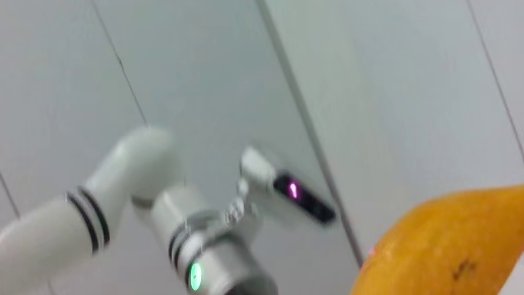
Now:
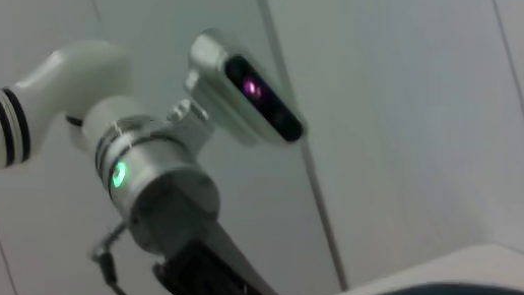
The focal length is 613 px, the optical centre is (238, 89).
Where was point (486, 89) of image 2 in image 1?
[475, 101]
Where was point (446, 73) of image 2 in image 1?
[439, 83]
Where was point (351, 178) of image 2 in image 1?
[357, 159]
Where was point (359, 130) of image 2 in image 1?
[362, 120]
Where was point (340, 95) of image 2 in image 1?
[341, 87]
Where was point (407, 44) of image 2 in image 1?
[402, 54]
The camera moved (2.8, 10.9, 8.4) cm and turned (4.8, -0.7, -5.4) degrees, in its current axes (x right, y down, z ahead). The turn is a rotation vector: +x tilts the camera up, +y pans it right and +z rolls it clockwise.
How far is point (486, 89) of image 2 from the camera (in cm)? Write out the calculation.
Same point in image 1: (475, 101)
Lens distortion: small
Without the rotation = (475, 101) rotated by (-4.8, 0.7, 5.4) degrees = (481, 176)
Parallax in y = 176 - 89 = 87 px
Pixels from centre = 176 - 89 = 87 px
Depth = (focal length * move down - pixels from centre * move ahead) / parallax = (613 * 10.9 - 87 * 8.4) / 87 = (6681.7 - 730.8) / 87 = 5950.9 / 87 = 68.4 cm
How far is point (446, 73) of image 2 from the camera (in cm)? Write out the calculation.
Same point in image 1: (439, 83)
Lens distortion: small
Without the rotation = (439, 83) rotated by (-4.8, 0.7, 5.4) degrees = (445, 154)
Parallax in y = 154 - 73 = 81 px
Pixels from centre = 154 - 89 = 65 px
Depth = (focal length * move down - pixels from centre * move ahead) / parallax = (613 * 10.9 - 65 * 8.4) / 81 = (6681.7 - 546) / 81 = 6135.7 / 81 = 75.7 cm
